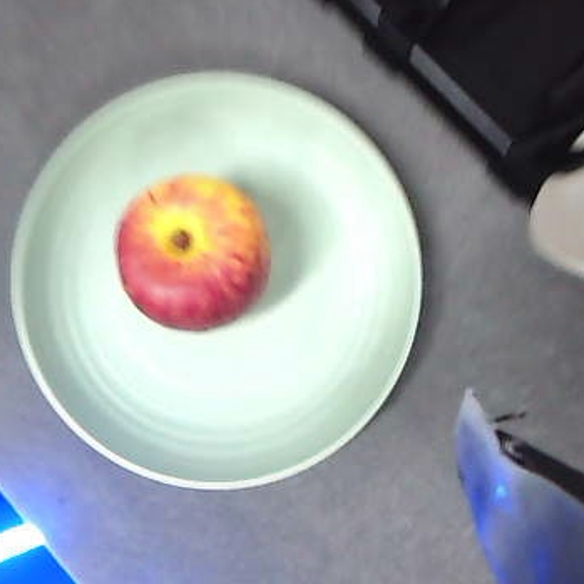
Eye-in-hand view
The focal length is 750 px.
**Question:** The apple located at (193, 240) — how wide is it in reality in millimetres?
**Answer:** 66 mm

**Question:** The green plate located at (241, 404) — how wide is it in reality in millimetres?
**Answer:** 199 mm

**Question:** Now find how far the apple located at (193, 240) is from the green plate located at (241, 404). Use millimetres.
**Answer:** 99 mm

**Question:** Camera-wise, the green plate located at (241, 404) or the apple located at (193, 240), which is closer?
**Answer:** the apple

